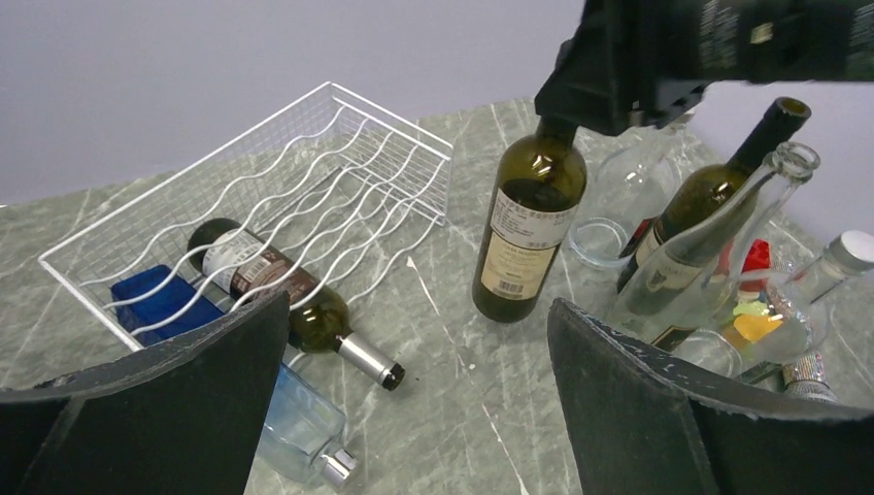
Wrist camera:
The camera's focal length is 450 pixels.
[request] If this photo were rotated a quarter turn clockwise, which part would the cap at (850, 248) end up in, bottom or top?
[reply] bottom
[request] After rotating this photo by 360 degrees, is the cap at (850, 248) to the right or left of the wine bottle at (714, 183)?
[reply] right
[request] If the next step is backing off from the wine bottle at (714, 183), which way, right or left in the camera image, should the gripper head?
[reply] left
